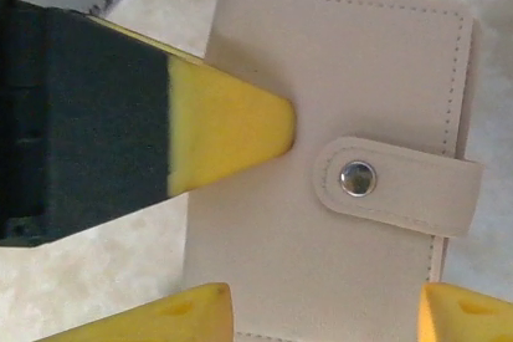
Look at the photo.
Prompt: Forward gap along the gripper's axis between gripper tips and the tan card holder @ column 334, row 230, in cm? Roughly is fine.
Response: Approximately 4 cm

